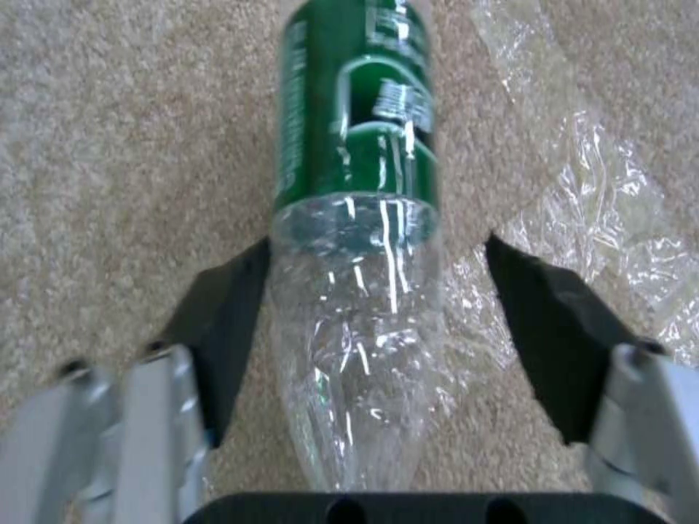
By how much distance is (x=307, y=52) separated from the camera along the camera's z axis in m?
0.118

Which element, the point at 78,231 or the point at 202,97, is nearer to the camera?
the point at 78,231

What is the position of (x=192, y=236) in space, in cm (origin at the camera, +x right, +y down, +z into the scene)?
(-7.9, -0.9, 17.2)

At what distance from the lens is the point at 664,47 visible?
0.222 m

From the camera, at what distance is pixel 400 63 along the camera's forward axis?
0.118 m

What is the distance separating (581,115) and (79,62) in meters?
0.261

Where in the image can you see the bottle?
(357, 217)

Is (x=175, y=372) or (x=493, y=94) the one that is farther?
(x=493, y=94)

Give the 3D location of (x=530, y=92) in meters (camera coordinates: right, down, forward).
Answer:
(0.099, -0.071, 0.198)

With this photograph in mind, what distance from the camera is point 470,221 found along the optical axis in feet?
0.593

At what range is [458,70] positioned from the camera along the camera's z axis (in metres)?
0.195

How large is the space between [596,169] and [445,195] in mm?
88

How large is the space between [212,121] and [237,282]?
0.368ft

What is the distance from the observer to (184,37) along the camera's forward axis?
0.609 feet

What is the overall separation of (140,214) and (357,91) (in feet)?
0.376

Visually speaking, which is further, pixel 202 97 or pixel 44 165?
pixel 202 97

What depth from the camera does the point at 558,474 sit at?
16.4 centimetres

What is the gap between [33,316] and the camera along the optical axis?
0.455ft
